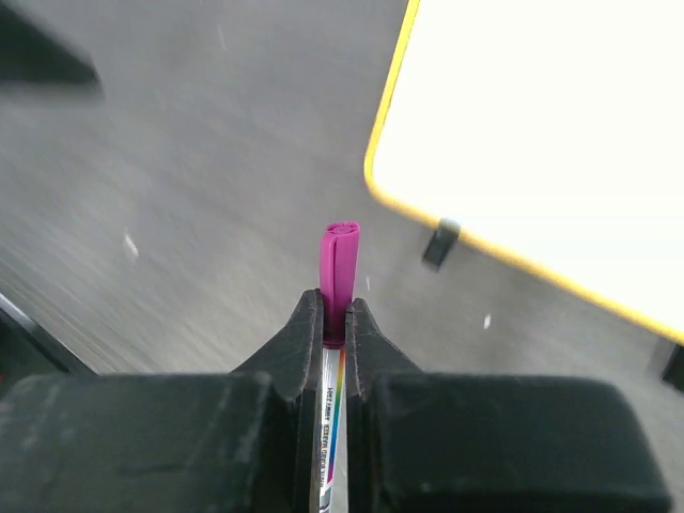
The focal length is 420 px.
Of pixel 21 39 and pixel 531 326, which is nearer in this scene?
pixel 21 39

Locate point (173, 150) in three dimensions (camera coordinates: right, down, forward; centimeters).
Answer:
(-14.3, -8.9, 35.0)

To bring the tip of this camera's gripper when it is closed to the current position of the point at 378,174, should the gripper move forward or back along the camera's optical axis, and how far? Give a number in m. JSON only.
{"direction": "forward", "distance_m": 0.116}

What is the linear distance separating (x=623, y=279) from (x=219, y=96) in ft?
1.040

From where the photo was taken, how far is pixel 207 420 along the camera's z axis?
3.3 cm

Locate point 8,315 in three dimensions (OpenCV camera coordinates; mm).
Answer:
(-299, 53, 369)

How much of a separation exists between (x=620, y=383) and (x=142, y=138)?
1.306 ft

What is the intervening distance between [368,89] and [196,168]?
152 mm

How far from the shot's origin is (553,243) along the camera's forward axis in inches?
9.05

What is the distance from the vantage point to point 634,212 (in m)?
0.207

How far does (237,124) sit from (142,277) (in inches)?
5.75

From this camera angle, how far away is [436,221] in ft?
0.849

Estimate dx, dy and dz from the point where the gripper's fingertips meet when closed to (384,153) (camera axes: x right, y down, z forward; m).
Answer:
(0.028, -0.081, 0.108)

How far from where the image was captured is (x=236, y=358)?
0.307 m

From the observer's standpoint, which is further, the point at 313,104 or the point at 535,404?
the point at 313,104

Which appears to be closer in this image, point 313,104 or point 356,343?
point 356,343

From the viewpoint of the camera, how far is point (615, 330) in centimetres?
24.8

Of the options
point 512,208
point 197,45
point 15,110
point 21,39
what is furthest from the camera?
point 15,110

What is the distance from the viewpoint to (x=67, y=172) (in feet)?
1.235

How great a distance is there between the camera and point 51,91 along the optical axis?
18.4 cm

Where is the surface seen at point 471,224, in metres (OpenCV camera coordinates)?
(0.076, -0.018, 0.248)

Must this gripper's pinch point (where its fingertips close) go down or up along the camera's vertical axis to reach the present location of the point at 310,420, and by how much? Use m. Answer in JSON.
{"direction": "down", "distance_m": 0.017}

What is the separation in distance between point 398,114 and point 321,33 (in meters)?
0.139

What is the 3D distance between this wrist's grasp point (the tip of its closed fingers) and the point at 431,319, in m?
0.142

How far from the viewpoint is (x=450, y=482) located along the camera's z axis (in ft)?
0.100

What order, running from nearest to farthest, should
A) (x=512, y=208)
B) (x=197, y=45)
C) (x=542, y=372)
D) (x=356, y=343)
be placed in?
1. (x=356, y=343)
2. (x=512, y=208)
3. (x=542, y=372)
4. (x=197, y=45)

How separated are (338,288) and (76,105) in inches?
15.16
